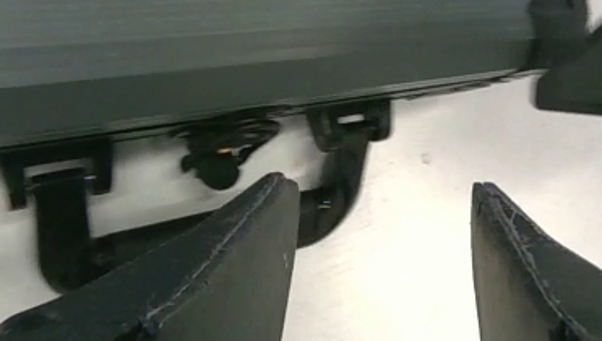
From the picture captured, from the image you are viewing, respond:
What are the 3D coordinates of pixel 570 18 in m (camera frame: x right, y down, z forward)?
(0.117, -0.065, 0.287)

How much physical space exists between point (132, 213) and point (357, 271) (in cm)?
11.3

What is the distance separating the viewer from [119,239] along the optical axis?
28.2cm

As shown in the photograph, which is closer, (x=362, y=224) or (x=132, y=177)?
(x=132, y=177)

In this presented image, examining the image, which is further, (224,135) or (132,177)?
(132,177)

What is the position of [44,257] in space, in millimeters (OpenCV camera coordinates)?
(-88, 29, 262)

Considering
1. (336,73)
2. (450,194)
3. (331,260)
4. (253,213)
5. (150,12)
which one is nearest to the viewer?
(253,213)

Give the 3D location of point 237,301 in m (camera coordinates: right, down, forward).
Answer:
(-0.008, 0.018, 0.104)

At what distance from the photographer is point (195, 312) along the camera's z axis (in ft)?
0.280

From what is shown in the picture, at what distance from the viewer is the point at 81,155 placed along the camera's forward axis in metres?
0.257

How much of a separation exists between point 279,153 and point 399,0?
0.110 metres

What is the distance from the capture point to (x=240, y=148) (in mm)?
288

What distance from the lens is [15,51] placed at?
0.614 ft

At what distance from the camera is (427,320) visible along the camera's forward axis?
1.205 feet

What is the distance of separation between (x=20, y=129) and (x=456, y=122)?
249 mm

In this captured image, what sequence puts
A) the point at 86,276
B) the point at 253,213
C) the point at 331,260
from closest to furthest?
1. the point at 253,213
2. the point at 86,276
3. the point at 331,260

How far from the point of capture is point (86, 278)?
10.68 inches

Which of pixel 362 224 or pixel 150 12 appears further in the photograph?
pixel 362 224

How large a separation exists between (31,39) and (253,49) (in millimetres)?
62

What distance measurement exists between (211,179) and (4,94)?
0.106 metres

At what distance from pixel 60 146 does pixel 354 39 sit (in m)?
0.106

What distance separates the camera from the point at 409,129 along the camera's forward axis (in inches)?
14.53

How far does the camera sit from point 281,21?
223 millimetres
